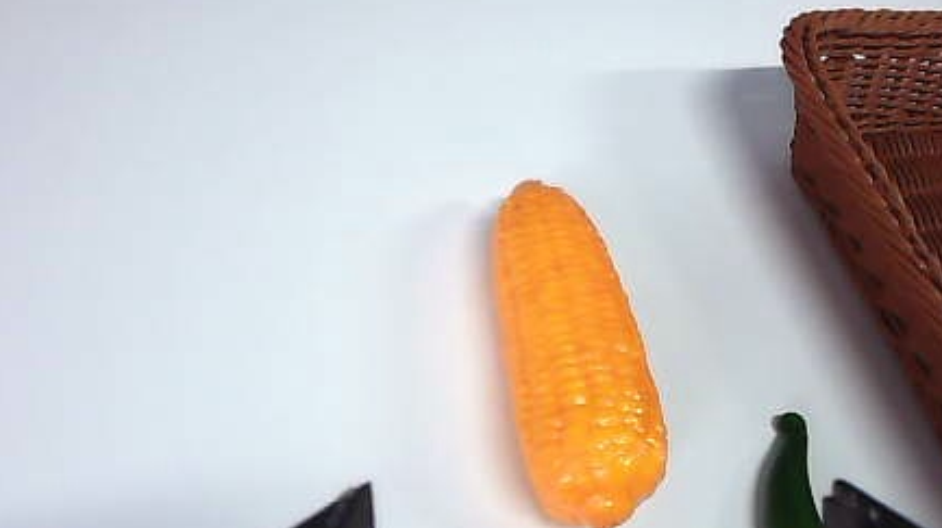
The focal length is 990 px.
Before I pick it up, is the ridged orange-yellow corn wider than 70 millimetres?
no
